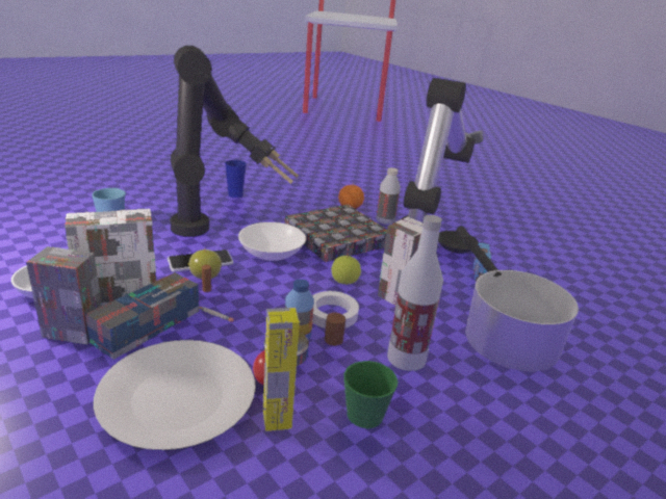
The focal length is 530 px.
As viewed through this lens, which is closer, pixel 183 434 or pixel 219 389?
pixel 183 434

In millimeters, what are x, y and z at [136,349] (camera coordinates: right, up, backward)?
(-368, -188, -998)

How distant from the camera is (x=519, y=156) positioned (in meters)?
2.369

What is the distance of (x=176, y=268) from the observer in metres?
1.253

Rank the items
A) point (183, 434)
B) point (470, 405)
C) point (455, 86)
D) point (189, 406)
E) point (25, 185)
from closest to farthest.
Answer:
point (183, 434), point (189, 406), point (470, 405), point (455, 86), point (25, 185)

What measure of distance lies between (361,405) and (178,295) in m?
0.439

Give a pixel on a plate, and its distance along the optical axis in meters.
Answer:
(174, 394), 0.899 meters

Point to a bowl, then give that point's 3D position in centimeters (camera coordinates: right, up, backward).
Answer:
(453, 241), at (34.3, 2.2, -151.9)

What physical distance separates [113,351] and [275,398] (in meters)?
0.340

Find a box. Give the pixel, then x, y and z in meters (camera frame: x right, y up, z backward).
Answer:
(280, 367), at (-0.078, -0.176, -0.794)

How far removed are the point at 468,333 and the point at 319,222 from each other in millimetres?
538

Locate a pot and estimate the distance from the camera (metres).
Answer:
(521, 303), 1.185 metres

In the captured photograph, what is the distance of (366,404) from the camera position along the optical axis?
837 mm

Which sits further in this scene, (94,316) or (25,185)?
(25,185)

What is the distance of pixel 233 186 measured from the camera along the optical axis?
5.427 feet

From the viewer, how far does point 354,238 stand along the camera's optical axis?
1.399 metres

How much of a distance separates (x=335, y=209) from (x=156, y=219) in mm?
508

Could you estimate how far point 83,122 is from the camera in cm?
226.2

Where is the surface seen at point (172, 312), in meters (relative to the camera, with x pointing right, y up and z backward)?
(-0.318, -0.125, -1.055)

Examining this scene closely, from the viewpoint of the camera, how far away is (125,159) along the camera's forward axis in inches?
74.83

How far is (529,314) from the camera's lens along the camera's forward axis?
1186 millimetres
